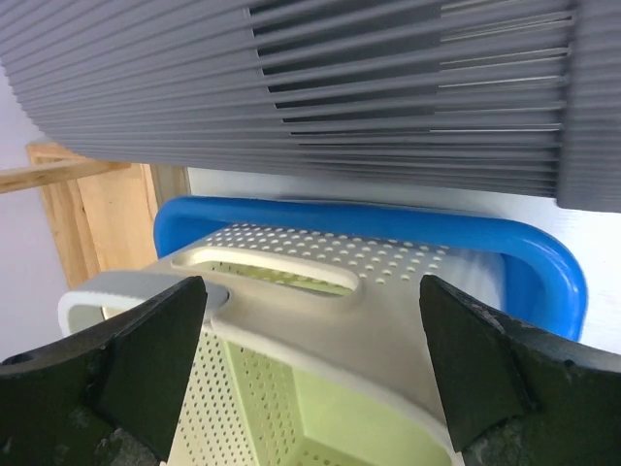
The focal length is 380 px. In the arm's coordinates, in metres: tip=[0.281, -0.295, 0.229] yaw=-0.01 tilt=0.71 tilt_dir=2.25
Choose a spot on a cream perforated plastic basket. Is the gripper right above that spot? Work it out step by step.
Cream perforated plastic basket: pixel (309, 364)
Spot straight below the gripper: (396, 209)
Error right in the picture ~ 0.005 m, ignoring height (the point only appears left of the landing spot because of the viewpoint)
Error up in the picture ~ -0.032 m
Picture right, in the arm's axes = (cos(yaw), sin(yaw)) = (cos(-0.01), sin(-0.01)) = (1.000, -0.010)
Picture up, in the arm's axes = (-sin(yaw), cos(yaw)) = (0.010, 1.000)
Move = error right * picture right + error up * picture up = 0.005 * (1.000, -0.010) + (-0.032) * (0.010, 1.000) = (0.005, -0.032) m
New position = tip + move = (0.281, -0.295) + (0.005, -0.032) = (0.286, -0.327) m
Distance to move = sqrt(0.005**2 + (-0.032)**2) = 0.032 m
Lined up (within 0.02 m)? 0.032 >= 0.02, so no
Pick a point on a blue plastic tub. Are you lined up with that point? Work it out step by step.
Blue plastic tub: pixel (546, 285)
Spot straight below the gripper: (396, 209)
Error right in the picture ~ 0.088 m
Error up in the picture ~ -0.028 m
Picture right, in the arm's axes = (cos(yaw), sin(yaw)) = (cos(-0.01), sin(-0.01)) = (1.000, -0.010)
Picture up, in the arm's axes = (-sin(yaw), cos(yaw)) = (0.010, 1.000)
Move = error right * picture right + error up * picture up = 0.088 * (1.000, -0.010) + (-0.028) * (0.010, 1.000) = (0.088, -0.029) m
New position = tip + move = (0.281, -0.295) + (0.088, -0.029) = (0.369, -0.324) m
Distance to move = sqrt(0.088**2 + (-0.029)**2) = 0.093 m
Lined up (within 0.02 m)? 0.093 >= 0.02, so no
